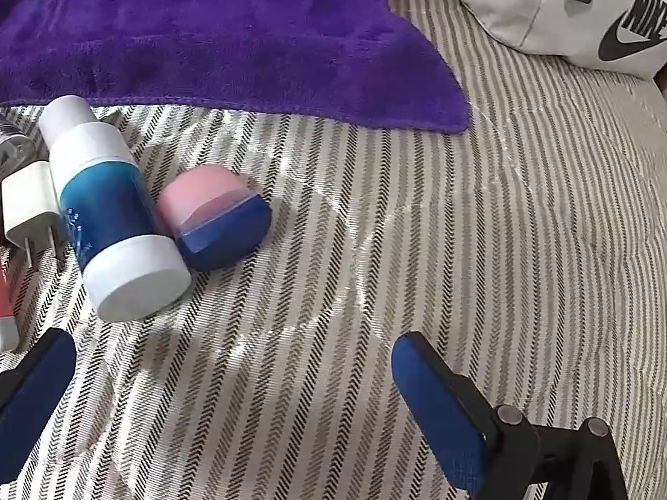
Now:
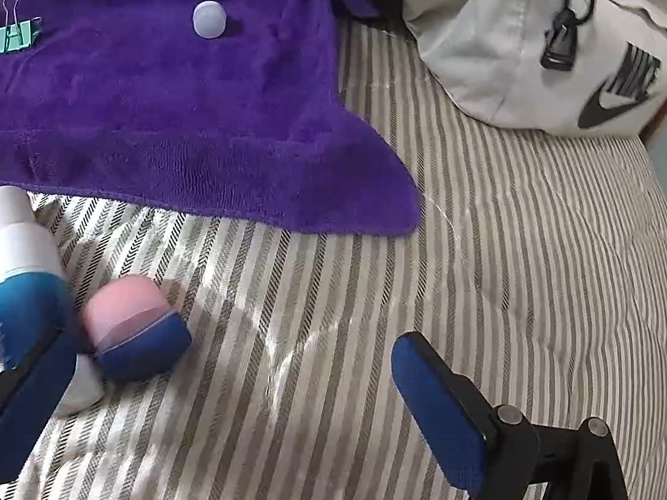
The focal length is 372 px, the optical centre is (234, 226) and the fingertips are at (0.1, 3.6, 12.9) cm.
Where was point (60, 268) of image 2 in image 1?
[134, 160]
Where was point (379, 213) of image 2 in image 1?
[436, 111]
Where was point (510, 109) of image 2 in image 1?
[537, 36]
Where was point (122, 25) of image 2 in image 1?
out of view
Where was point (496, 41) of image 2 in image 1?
out of view
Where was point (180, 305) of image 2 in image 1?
[261, 188]
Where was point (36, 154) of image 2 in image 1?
[99, 63]
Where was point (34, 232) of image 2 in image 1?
[105, 129]
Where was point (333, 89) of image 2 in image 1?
[382, 4]
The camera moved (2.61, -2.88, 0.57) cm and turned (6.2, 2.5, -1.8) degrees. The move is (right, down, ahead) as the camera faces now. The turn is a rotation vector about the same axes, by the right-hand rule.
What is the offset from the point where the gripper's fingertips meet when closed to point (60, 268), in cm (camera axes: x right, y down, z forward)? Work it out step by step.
Match in image 1: (134, 160)
Lens distortion: noticeable, but triangulation still works here
Corrected for the turn = (134, 160) rotated by (-6.2, -2.5, 1.8) degrees = (119, 197)
Parallax in y = 197 − 268 = -71 px
Pixels from centre = 197 − 226 = -29 px
Depth = (focal length × move down − pixels from centre × move ahead) / parallax = (372 × (-2.88) − (-29) × 0.57) / (-71) = (-1071.36 − (-16.53)) / (-71) = -1054.83 / (-71) = 14.9 cm
Right of the camera ≈ -7.7 cm
Down from the camera ≈ 1.8 cm
From the fingertips = (right, down, depth) − fingertips = (-7.7, 1.8, 14.9) − (0.1, 3.6, 12.9) = (-7.8, -1.8, 2.0) cm
Between the fingers? no
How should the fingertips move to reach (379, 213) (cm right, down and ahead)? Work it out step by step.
Match in image 1: (436, 111)
Lens distortion: too large to triangulate
Estimated depth ≈ 15.5 cm
Right of the camera ≈ 6.4 cm
Down from the camera ≈ -0.6 cm
From the fingertips = (right, down, depth) − fingertips = (6.4, -0.6, 15.5) − (0.1, 3.6, 12.9) = (6.3, -4.2, 2.6) cm
Between the fingers? no
